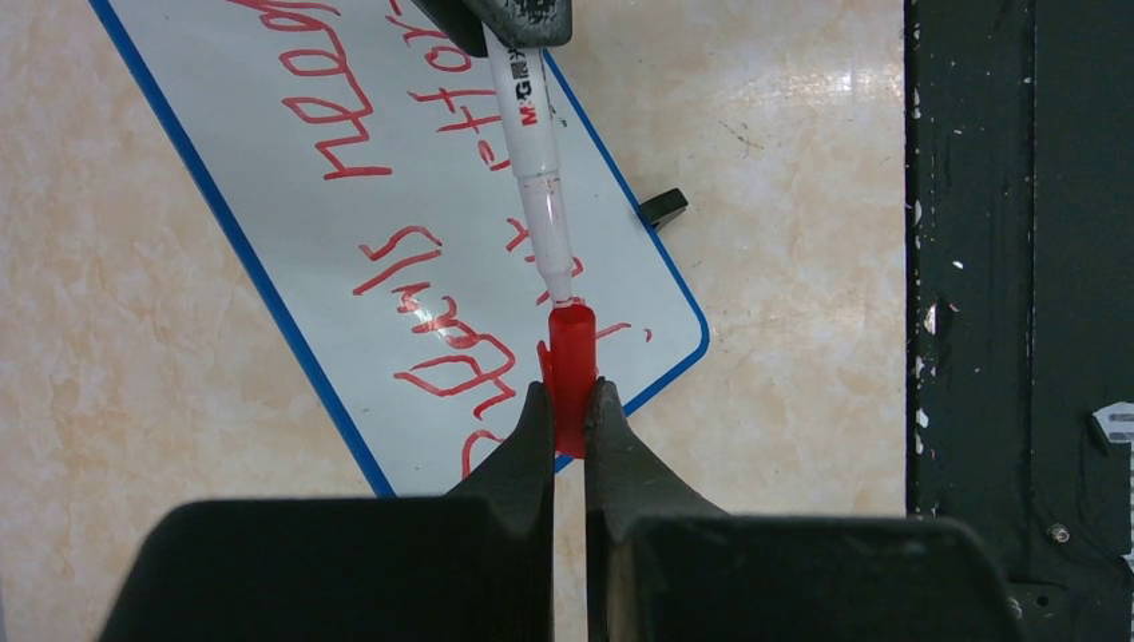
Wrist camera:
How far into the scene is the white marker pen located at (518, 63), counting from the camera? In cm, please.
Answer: 10.6
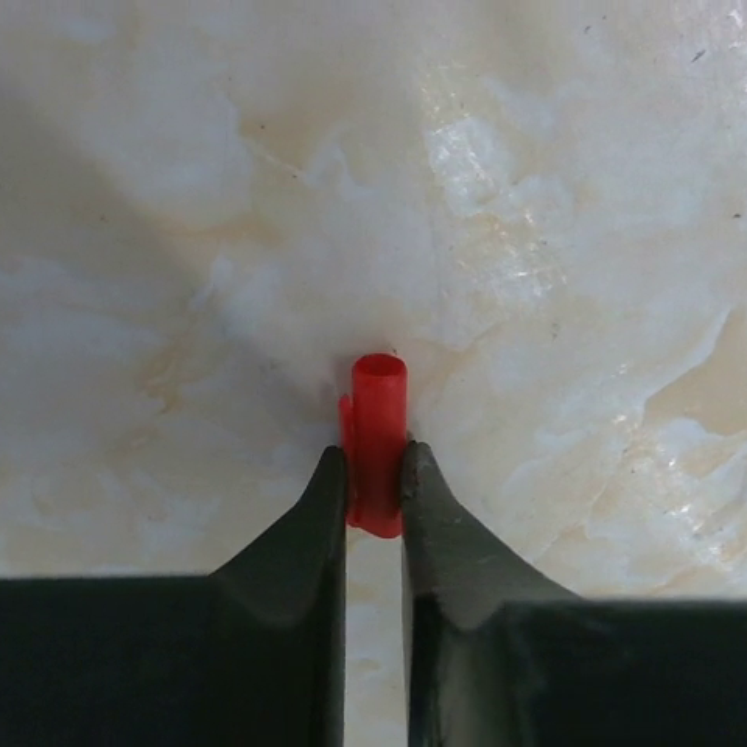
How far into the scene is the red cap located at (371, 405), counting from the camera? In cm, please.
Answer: 13.7
